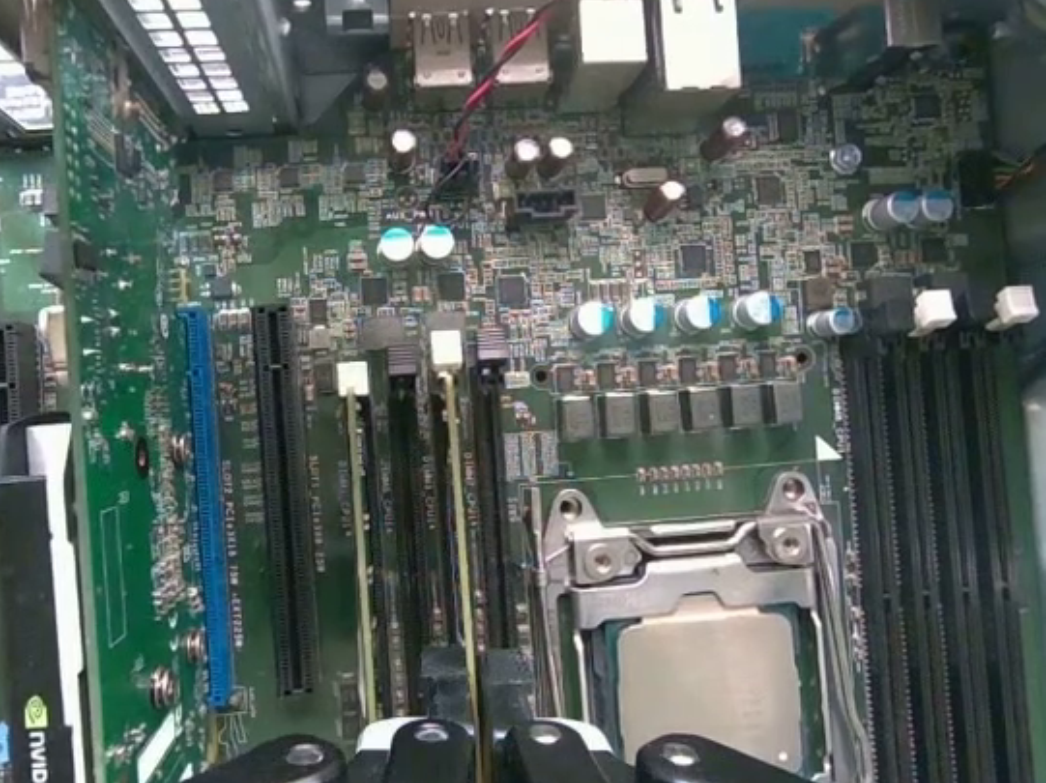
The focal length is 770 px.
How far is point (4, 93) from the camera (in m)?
0.185
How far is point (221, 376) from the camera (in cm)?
18.3
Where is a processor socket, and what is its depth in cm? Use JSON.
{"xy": [702, 631], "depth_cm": 18.1}
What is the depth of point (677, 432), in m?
0.189
